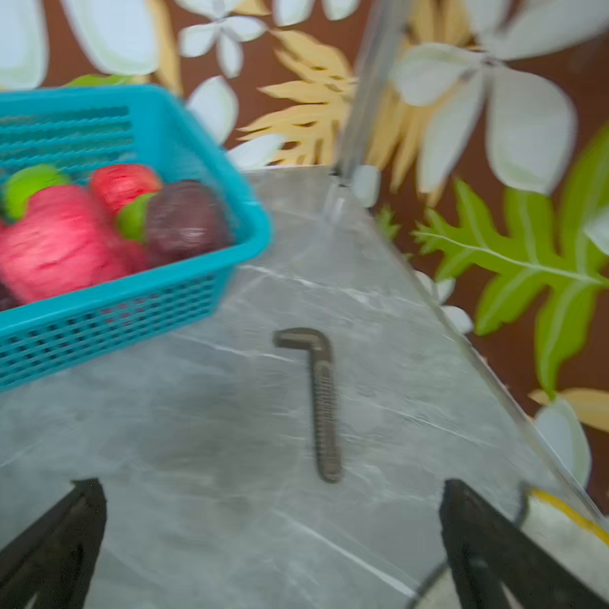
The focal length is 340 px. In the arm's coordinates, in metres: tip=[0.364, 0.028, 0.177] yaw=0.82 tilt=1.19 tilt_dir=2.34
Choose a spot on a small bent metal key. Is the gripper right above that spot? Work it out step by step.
Small bent metal key: at (322, 401)
Going straight down, the gripper lands at: (235, 569)
Gap right in the picture ≈ 0.062 m
Gap up in the picture ≈ 0.106 m
Picture right, in the arm's axes = (cos(yaw), sin(yaw)) = (cos(0.82), sin(0.82)) = (0.682, 0.731)
Picture up, in the arm's axes = (-sin(yaw), cos(yaw)) = (-0.731, 0.682)
Move = gap right × picture right + gap up × picture up = 0.062 × (0.682, 0.731) + 0.106 × (-0.731, 0.682) = (-0.035, 0.118) m
Target = tip + move = (0.364, 0.028) + (-0.035, 0.118) = (0.329, 0.146) m
Distance to move = √((-0.035)² + 0.118²) = 0.123 m
Lined up (within 0.02 m)? 0.123 ≥ 0.02, so no
